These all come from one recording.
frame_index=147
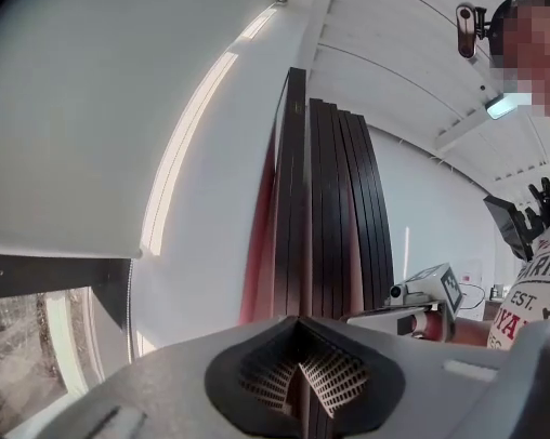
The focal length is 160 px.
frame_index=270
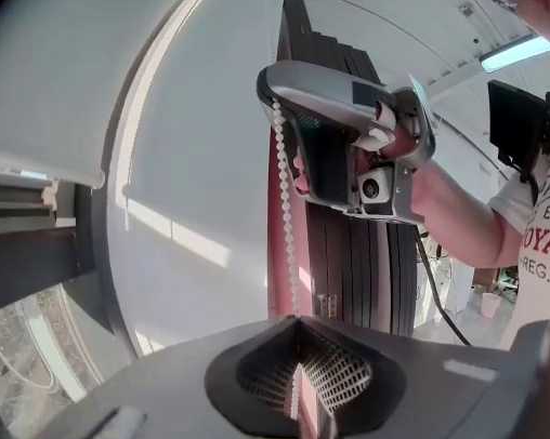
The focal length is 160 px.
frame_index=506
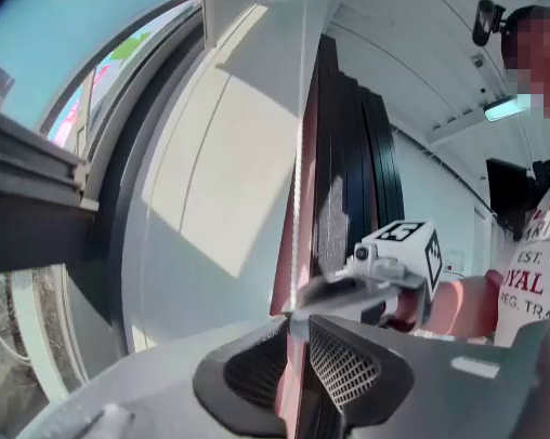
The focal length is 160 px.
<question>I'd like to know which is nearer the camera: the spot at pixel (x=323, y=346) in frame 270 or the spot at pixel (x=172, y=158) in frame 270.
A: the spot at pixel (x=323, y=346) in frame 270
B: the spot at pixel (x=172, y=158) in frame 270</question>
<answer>A</answer>
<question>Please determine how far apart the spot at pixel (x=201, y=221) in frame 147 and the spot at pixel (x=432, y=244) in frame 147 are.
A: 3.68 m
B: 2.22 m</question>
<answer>B</answer>
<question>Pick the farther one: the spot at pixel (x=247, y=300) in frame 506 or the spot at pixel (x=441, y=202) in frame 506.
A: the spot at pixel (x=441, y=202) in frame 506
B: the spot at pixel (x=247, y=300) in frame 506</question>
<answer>A</answer>
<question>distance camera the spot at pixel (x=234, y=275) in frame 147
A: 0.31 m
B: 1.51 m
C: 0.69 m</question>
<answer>A</answer>
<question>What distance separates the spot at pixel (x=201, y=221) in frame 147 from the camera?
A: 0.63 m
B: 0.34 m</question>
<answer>B</answer>
